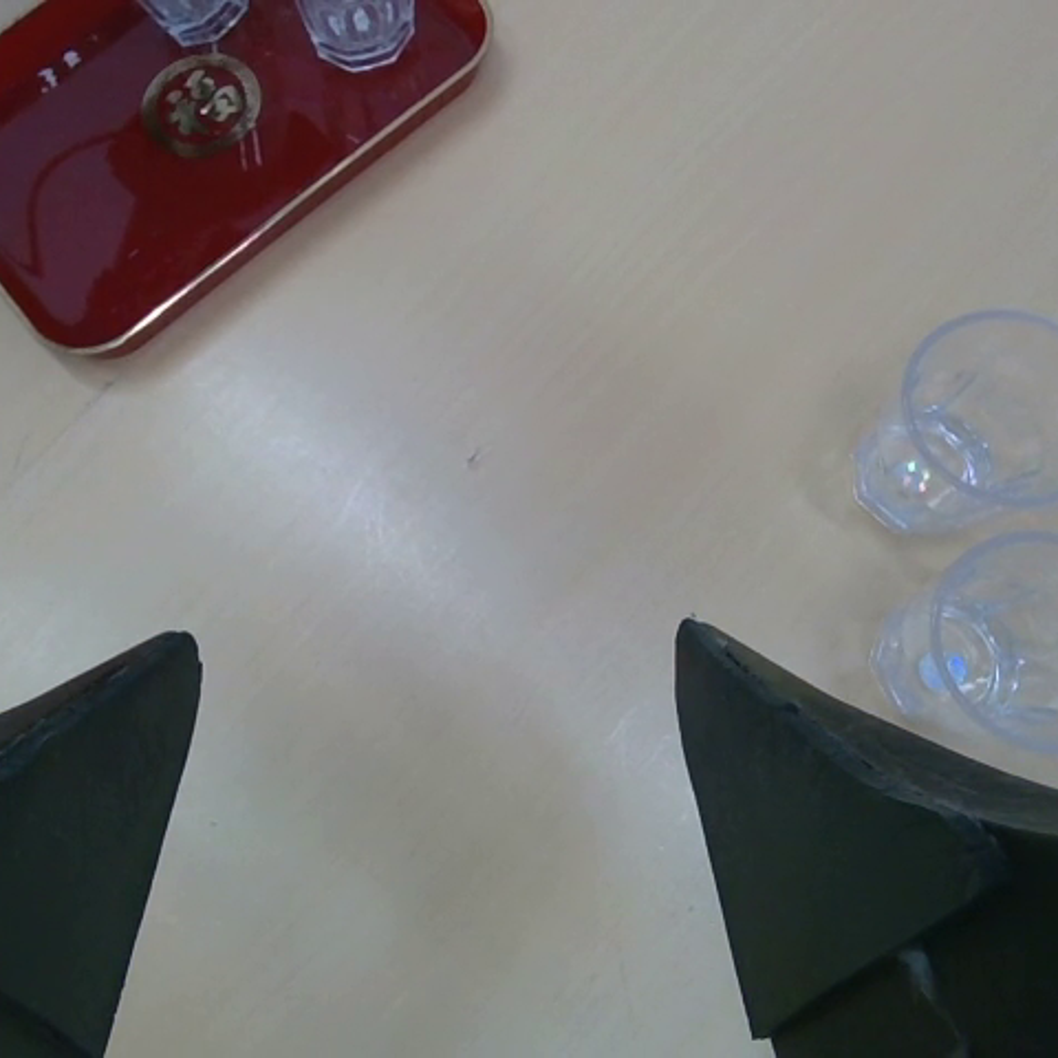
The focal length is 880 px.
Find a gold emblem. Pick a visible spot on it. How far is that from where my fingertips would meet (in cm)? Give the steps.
Where the fingertips would meet: pixel (434, 648), depth ≈ 14.9 cm
Gold emblem: pixel (203, 100), depth ≈ 39.1 cm
Ahead = object depth − fingertip depth = 39.1 − 14.9 = 24.2 cm
Right of the fingertips ≈ -11.3 cm
Down from the fingertips ≈ -21.6 cm
Total distance = √(ahead² + right² + down²) = √(24.2² + (-11.3)² + (-21.6)²) = 34.3 cm
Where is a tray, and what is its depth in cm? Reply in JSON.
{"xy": [104, 203], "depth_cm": 38.2}
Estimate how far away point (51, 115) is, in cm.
39.5
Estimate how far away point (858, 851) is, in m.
0.081
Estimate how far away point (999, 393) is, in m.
0.335
